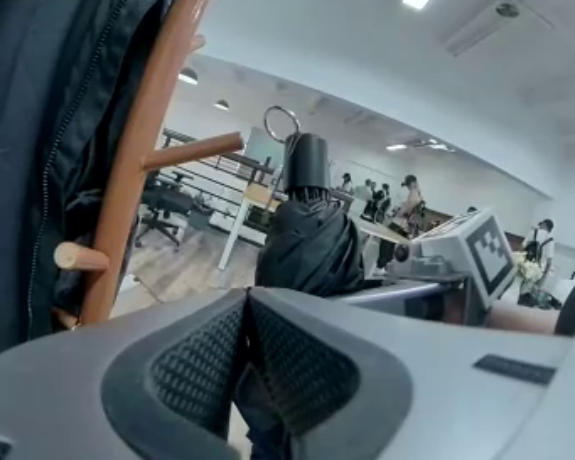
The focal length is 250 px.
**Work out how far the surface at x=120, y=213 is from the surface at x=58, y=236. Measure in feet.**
approximately 0.2 ft

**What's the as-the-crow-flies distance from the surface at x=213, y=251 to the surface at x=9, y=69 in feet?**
approximately 8.6 ft

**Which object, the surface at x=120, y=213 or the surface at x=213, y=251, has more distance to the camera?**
the surface at x=213, y=251

